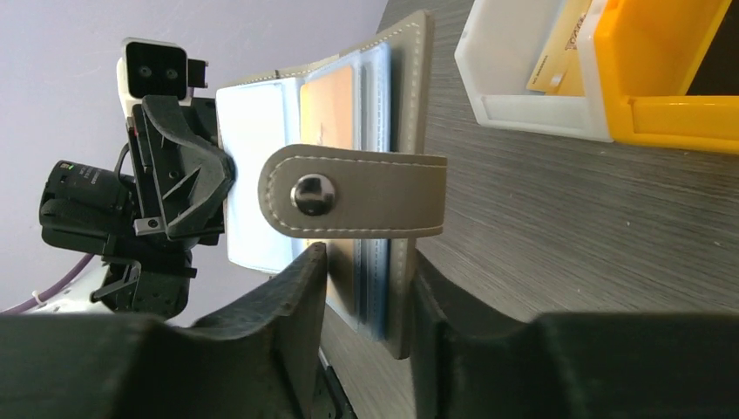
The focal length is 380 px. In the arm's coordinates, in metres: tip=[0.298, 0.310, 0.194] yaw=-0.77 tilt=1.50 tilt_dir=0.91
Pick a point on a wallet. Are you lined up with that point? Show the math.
Wallet: pixel (340, 154)
Going straight down, the gripper lands at: (604, 321)
Gap right in the picture ≈ 0.052 m (measured in the arm's xy plane; from this camera angle, the point appears left of the landing spot)
Gap up in the picture ≈ -0.004 m
Picture right, in the arm's axes = (cos(yaw), sin(yaw)) = (cos(-0.77), sin(-0.77)) = (0.718, -0.696)
Picture up, in the arm's axes = (-sin(yaw), cos(yaw)) = (0.696, 0.718)
Move = gap right × picture right + gap up × picture up = 0.052 × (0.718, -0.696) + (-0.004) × (0.696, 0.718) = (0.035, -0.039) m
New position = tip + move = (0.298, 0.310) + (0.035, -0.039) = (0.333, 0.271) m
Length of the move = √(0.035² + (-0.039)²) = 0.052 m
Lined up (within 0.02 m)? 0.052 ≥ 0.02, so no
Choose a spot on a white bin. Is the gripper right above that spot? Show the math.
White bin: pixel (509, 25)
Going straight down, the gripper lands at: (604, 321)
Gap right in the picture ≈ 0.027 m (measured in the arm's xy plane; from this camera angle, the point appears left of the landing spot)
Gap up in the picture ≈ 0.220 m
Picture right, in the arm's axes = (cos(yaw), sin(yaw)) = (cos(-0.77), sin(-0.77)) = (0.718, -0.696)
Picture up, in the arm's axes = (-sin(yaw), cos(yaw)) = (0.696, 0.718)
Move = gap right × picture right + gap up × picture up = 0.027 × (0.718, -0.696) + 0.220 × (0.696, 0.718) = (0.173, 0.139) m
New position = tip + move = (0.298, 0.310) + (0.173, 0.139) = (0.471, 0.449) m
Length of the move = √(0.173² + 0.139²) = 0.222 m
Lined up (within 0.02 m)? 0.222 ≥ 0.02, so no
